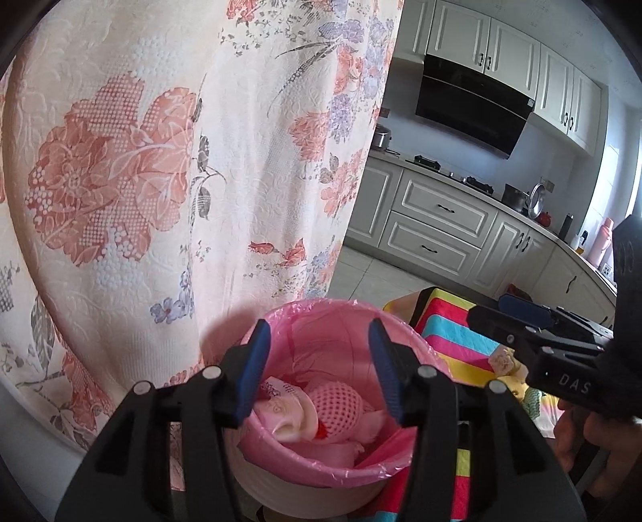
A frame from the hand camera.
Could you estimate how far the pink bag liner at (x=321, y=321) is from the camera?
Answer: about 13.7 inches
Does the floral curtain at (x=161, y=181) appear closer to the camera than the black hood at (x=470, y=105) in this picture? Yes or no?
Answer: yes
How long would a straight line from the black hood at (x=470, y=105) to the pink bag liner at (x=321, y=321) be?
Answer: about 80.3 inches
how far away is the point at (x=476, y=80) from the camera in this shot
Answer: about 46.0 inches
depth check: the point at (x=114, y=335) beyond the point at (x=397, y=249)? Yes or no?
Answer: no
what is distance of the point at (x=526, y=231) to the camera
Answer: about 51.6 inches
